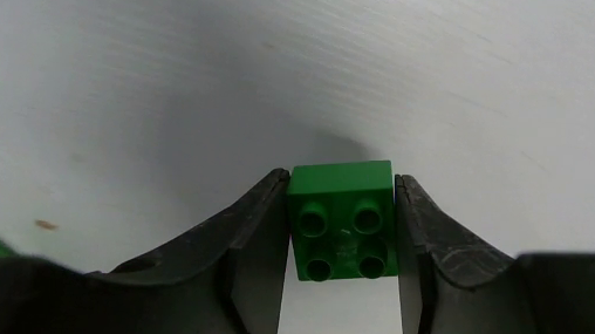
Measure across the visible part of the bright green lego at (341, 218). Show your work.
True size ~ 3.6 cm
Edge pixels: (338, 164), (345, 278)
Size in the image = sqrt((345 - 338)**2 + (278 - 164)**2) = 114 px
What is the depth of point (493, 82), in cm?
16.9
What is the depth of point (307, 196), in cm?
13.0
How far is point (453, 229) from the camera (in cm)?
9.5
